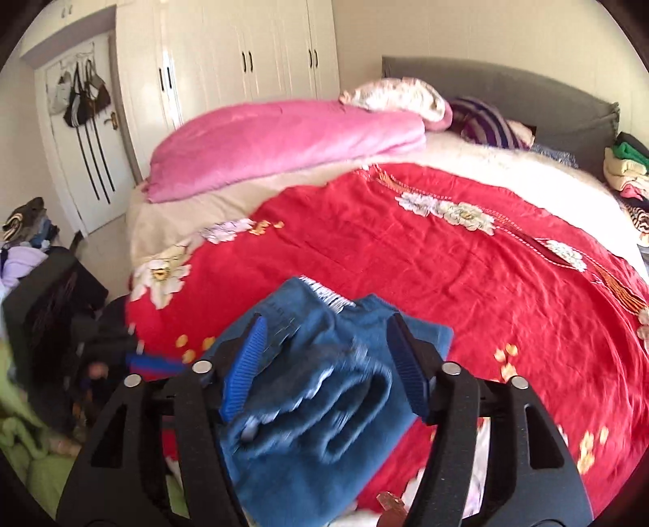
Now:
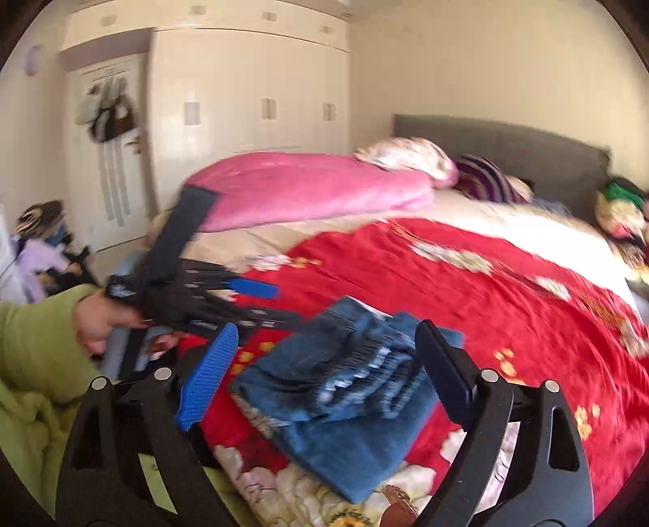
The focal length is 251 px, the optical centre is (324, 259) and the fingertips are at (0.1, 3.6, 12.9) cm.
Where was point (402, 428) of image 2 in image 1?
[351, 467]
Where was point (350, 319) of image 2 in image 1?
[294, 315]
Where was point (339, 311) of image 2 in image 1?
[283, 302]
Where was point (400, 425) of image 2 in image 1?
[349, 463]
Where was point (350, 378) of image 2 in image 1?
[273, 413]
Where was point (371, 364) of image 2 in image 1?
[302, 394]
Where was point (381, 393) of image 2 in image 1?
[321, 429]
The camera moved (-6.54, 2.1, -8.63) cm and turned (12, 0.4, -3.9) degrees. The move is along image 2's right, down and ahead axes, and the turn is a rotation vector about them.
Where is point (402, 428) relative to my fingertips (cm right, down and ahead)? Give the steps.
In image 1: (351, 467)
Lens distortion: too large to triangulate
Depth ≈ 19.0 cm
Right of the camera ≈ 7.4 cm
Down from the camera ≈ 16.2 cm
From the fingertips = (right, down, depth) − fingertips = (7.4, 16.2, 19.0) − (0.1, 3.6, 12.9) = (7.3, 12.6, 6.1) cm
Between the fingers? no
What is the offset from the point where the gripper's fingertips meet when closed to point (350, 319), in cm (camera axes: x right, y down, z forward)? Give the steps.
In image 1: (294, 315)
Lens distortion: small
Corrected for the turn = (294, 315) rotated by (-12, -0.4, 3.9) degrees = (284, 371)
Parallax in x = 284 − 350 = -66 px
Pixels from centre = 284 − 324 = -40 px
Depth = (focal length × move right − pixels from centre × move ahead) ÷ parallax = (251 × (-6.54) − (-40) × (-8.63)) ÷ (-66) = (-1641.54 − 345.2) ÷ (-66) = -1986.74 ÷ (-66) = 30.1 cm
Right of the camera ≈ 3.2 cm
Down from the camera ≈ 7.4 cm
From the fingertips = (right, down, depth) − fingertips = (3.2, 7.4, 30.1) − (0.1, 3.6, 12.9) = (3.1, 3.8, 17.2) cm
Between the fingers? no
